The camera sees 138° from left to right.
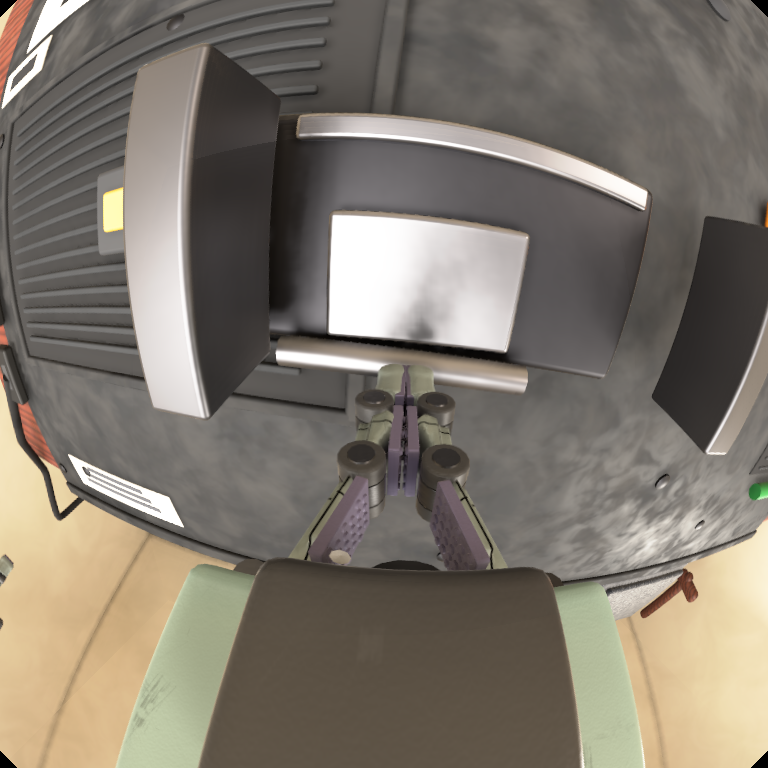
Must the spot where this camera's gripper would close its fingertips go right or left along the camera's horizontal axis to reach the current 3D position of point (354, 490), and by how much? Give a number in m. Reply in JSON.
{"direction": "left", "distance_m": 0.017}

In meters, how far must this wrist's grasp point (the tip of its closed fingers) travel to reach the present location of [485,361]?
0.05

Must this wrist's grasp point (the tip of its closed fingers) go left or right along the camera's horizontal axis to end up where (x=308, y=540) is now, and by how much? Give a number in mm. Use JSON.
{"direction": "left", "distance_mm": 28}

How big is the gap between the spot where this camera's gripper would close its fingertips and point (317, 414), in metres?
0.09

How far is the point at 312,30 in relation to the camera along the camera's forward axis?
9.7 centimetres

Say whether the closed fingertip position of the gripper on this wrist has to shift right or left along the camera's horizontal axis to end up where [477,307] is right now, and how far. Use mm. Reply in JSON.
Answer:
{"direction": "right", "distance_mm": 33}

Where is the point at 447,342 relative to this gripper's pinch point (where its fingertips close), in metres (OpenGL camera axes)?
(0.021, 0.028, -0.009)

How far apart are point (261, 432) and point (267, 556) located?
8.03 inches

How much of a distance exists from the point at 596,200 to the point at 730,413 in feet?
0.41

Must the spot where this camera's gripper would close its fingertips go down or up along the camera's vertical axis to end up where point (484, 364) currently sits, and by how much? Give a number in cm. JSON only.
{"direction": "up", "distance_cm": 1.8}

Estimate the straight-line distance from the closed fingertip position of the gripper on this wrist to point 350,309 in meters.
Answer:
0.05

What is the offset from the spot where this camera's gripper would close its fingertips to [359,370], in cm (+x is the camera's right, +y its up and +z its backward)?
(-2.1, 1.5, -1.2)

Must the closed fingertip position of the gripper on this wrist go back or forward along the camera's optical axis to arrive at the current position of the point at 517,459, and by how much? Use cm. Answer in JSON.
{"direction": "forward", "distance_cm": 9.3}

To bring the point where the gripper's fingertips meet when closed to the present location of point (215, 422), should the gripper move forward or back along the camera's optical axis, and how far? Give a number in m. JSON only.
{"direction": "forward", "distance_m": 0.098}

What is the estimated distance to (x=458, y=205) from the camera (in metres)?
0.13

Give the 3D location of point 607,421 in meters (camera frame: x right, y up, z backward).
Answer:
(0.177, -0.030, -0.210)

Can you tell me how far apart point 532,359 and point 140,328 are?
0.18m

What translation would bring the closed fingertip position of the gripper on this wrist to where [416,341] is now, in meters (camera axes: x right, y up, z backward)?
(0.006, 0.029, -0.010)

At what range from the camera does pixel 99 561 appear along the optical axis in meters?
1.28

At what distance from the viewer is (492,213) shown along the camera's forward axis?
0.13 metres
